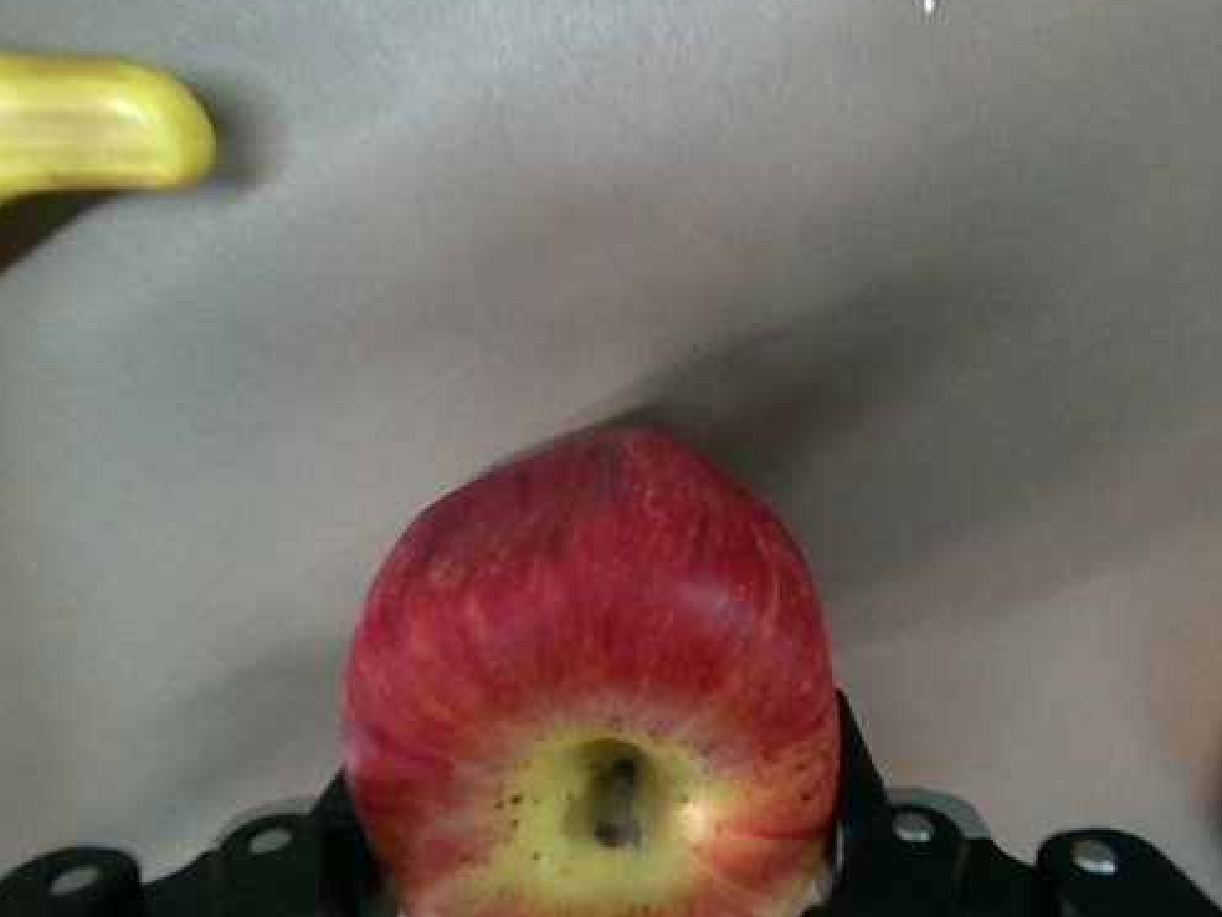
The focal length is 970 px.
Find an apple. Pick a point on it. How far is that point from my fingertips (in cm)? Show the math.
Where the fingertips would meet: at (620, 737), depth ≈ 16.4 cm
Apple: at (592, 711), depth ≈ 11.2 cm
Forward = object depth - fingertip depth = 11.2 - 16.4 = -5.2 cm
Right of the fingertips ≈ 0.0 cm
Down from the fingertips ≈ -2.3 cm
Straight-line distance = √(forward² + right² + down²) = √((-5.2)² + 0.0² + (-2.3)²) = 5.7 cm
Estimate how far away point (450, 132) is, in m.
0.15
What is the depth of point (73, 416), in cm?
15.8
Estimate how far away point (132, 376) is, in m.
0.16
